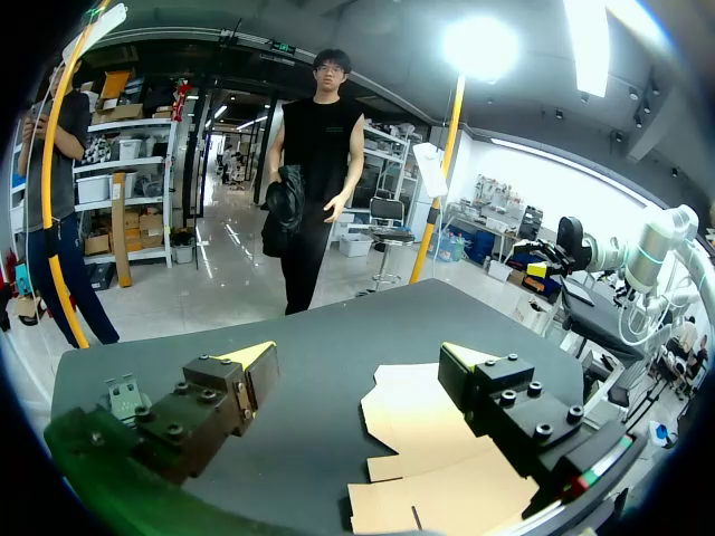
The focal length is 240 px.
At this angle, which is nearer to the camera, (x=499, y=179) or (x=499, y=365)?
(x=499, y=365)

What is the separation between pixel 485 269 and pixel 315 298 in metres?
3.188

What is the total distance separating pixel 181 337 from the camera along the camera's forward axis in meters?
0.331

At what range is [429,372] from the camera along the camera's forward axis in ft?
1.325

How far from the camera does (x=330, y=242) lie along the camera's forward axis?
10.615ft

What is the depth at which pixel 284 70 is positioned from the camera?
2.670 m

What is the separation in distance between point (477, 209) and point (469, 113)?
206.4 cm

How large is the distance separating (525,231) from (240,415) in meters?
4.538

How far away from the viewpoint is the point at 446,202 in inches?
174.79

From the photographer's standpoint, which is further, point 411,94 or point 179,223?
point 411,94

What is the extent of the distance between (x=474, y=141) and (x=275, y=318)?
547.7 centimetres

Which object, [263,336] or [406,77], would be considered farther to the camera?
[406,77]

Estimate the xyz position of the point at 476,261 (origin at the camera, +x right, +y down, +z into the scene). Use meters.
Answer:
(2.201, -0.009, 4.066)

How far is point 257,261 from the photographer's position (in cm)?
240.9

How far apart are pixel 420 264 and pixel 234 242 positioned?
2517 millimetres

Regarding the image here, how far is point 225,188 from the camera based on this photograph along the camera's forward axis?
14.617ft

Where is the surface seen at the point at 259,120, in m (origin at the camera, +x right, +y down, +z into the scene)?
(-2.221, -3.173, 4.225)

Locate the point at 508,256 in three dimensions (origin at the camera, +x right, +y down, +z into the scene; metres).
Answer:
(2.617, -0.106, 3.550)

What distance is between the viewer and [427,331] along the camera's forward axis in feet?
1.768

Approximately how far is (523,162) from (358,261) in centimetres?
387.9

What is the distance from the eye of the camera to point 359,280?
2.492m

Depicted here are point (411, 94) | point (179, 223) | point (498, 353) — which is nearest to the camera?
point (498, 353)

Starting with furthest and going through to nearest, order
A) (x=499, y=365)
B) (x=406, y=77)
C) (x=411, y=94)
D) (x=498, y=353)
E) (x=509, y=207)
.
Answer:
(x=509, y=207) → (x=411, y=94) → (x=406, y=77) → (x=498, y=353) → (x=499, y=365)
